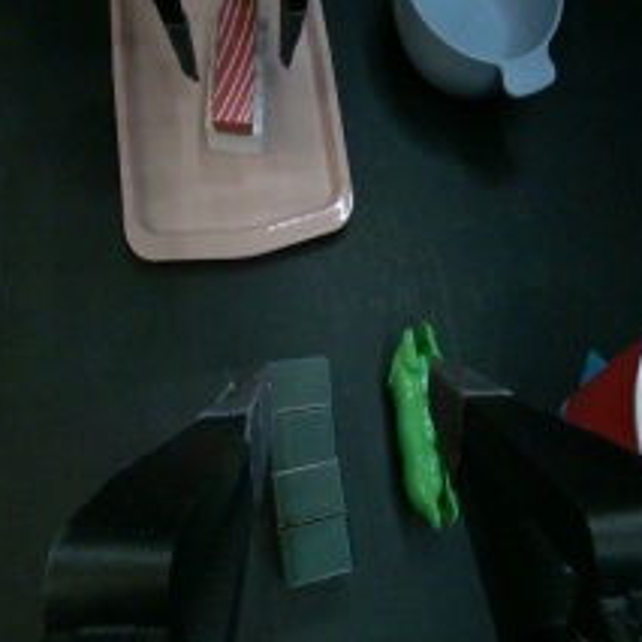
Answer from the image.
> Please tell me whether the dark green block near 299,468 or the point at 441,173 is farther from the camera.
the point at 441,173
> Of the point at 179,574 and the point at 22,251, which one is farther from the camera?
the point at 22,251
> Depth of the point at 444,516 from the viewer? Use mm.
approximately 278 millimetres
